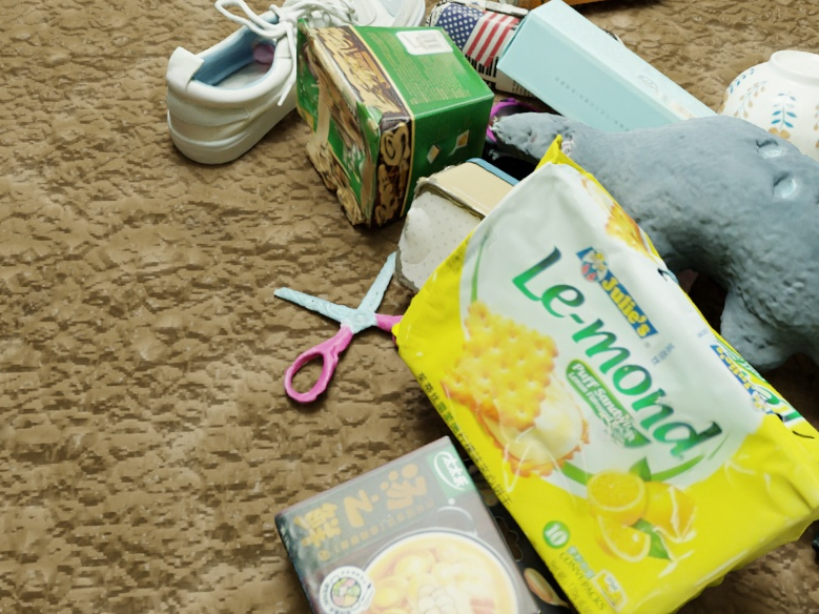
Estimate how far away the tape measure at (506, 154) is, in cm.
72.2
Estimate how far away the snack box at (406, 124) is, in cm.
67.5
